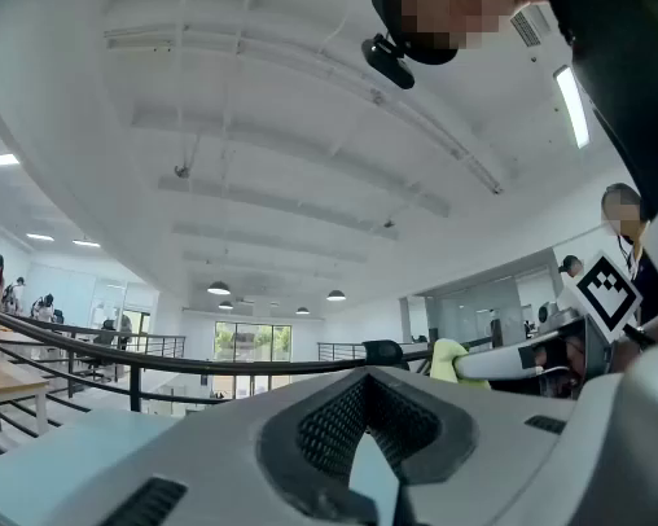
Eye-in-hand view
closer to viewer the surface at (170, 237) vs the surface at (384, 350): The surface at (384, 350)
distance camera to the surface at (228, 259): 530 centimetres
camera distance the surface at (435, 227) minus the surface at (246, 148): 172 centimetres
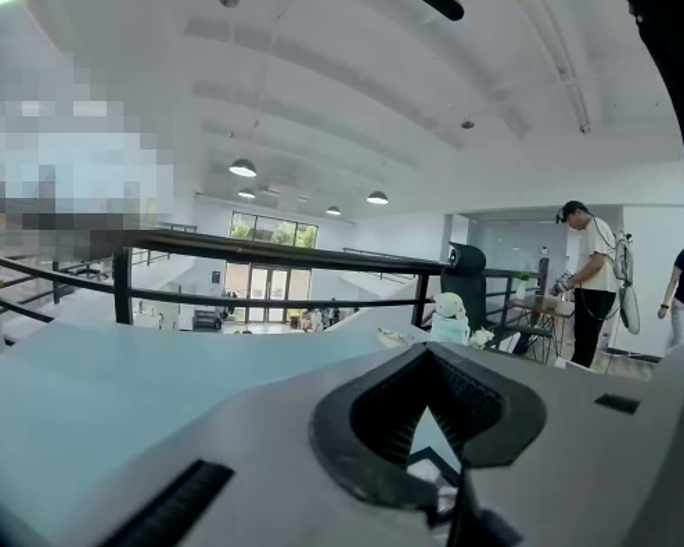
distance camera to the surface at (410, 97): 269 centimetres
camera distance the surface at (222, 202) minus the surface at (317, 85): 335 centimetres
